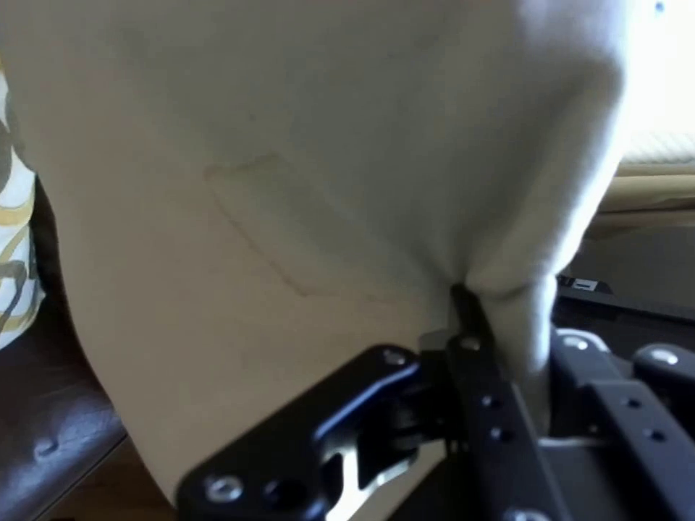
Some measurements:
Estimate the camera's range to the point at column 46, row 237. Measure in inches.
Approx. 27.9in.
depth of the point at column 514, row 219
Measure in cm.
Approx. 12.6cm.
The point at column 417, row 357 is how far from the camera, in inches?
Approx. 4.7in.
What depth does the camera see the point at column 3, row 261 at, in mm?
Approx. 642mm.
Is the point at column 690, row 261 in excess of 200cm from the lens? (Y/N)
N.
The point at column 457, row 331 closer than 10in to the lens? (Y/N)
Y.
